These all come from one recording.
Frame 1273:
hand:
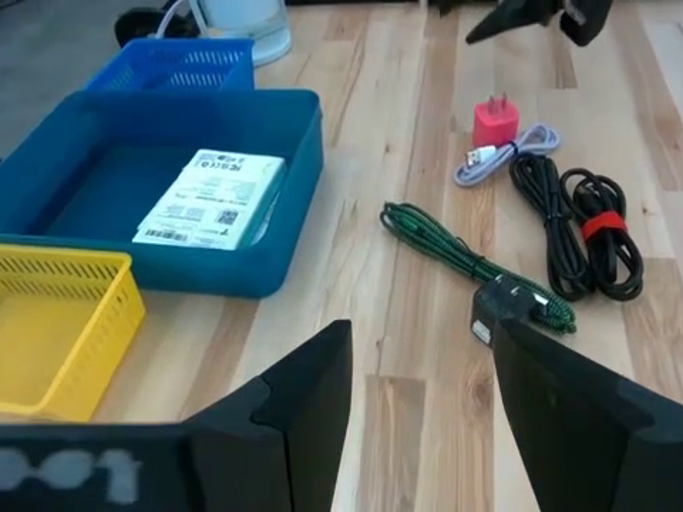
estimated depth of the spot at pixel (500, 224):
370 mm.
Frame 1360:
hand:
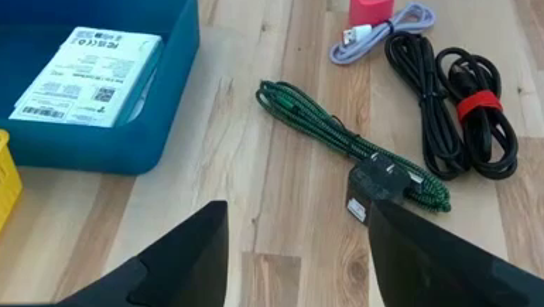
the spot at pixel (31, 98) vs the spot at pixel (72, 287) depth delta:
54 mm.
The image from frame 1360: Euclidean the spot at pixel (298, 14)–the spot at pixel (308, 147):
166 mm.
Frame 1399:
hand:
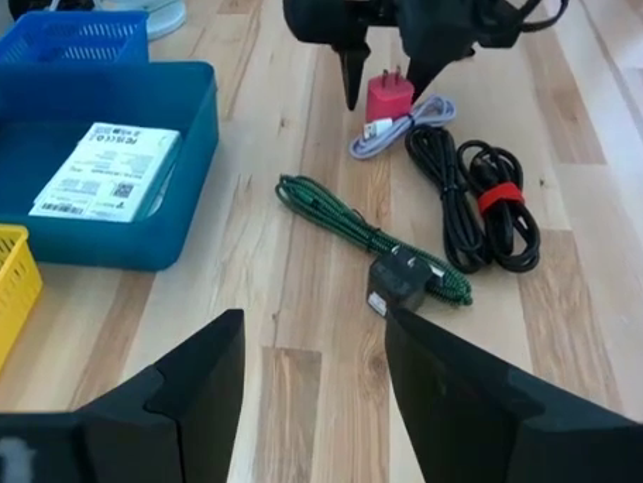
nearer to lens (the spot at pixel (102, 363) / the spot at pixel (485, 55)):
The spot at pixel (102, 363).
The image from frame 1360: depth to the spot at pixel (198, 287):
73 mm.
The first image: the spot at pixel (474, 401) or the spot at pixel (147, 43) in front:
The spot at pixel (474, 401).
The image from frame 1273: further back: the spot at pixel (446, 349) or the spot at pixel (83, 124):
The spot at pixel (83, 124).
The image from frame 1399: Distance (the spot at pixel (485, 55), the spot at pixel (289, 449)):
443 mm.
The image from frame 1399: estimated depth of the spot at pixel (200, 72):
393 mm.
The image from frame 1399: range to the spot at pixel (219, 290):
331 mm.
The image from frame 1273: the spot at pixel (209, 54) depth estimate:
526 mm.
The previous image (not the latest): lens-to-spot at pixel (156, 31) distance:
447 mm.
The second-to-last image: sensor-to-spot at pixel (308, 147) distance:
358 mm.
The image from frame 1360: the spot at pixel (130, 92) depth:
358 mm.
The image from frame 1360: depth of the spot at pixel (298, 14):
456 mm.
